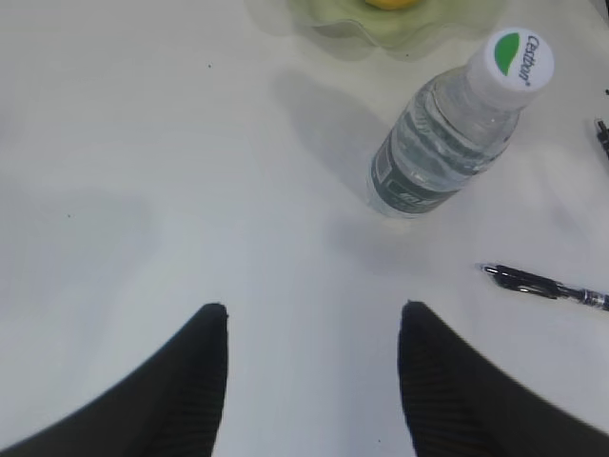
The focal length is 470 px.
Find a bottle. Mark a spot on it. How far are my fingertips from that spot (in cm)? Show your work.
Where the fingertips would meet: at (313, 336), depth ≈ 12.0 cm
Bottle: at (442, 132), depth ≈ 24.0 cm
Forward = object depth - fingertip depth = 24.0 - 12.0 = 12.0 cm
Right of the fingertips ≈ 6.8 cm
Down from the fingertips ≈ -7.3 cm
Straight-line distance = √(forward² + right² + down²) = √(12.0² + 6.8² + (-7.3)²) = 15.6 cm
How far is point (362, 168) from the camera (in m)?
0.36
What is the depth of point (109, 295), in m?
0.32
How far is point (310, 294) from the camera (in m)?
0.33
